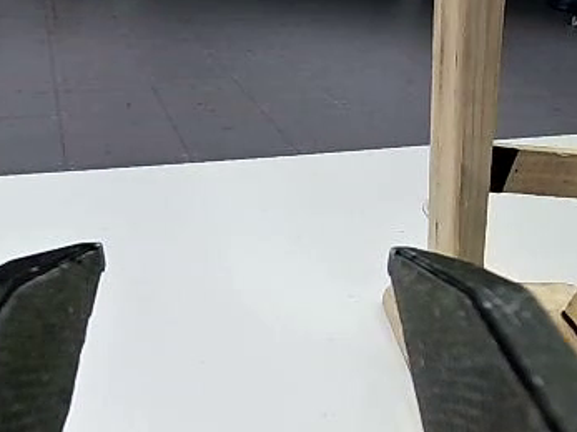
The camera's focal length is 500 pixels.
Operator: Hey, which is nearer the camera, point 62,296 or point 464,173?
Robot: point 62,296
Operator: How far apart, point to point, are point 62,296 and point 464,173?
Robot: 20.5 cm
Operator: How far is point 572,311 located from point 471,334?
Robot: 33.2 cm
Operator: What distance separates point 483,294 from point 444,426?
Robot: 2.2 cm
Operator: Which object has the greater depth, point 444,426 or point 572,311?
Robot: point 572,311
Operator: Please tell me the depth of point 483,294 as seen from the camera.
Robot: 7.1 cm
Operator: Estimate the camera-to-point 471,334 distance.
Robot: 6.9 cm
